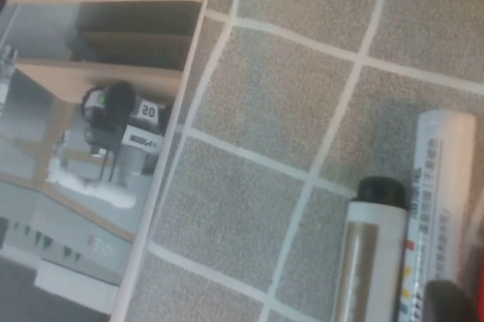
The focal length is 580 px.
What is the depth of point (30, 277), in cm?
19.9
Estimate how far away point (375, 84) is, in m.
0.168
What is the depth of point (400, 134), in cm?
16.4
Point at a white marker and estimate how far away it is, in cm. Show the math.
Location: (446, 132)
Opposite edges: (403, 275), (458, 281)
Span in pixels = sqrt((458 - 403)^2 + (281 - 275)^2) = 55 px
Real span: about 1.4 cm
Depth = focal length * real span / span in pixels = 580 * 1.4 / 55 = 14.8 cm
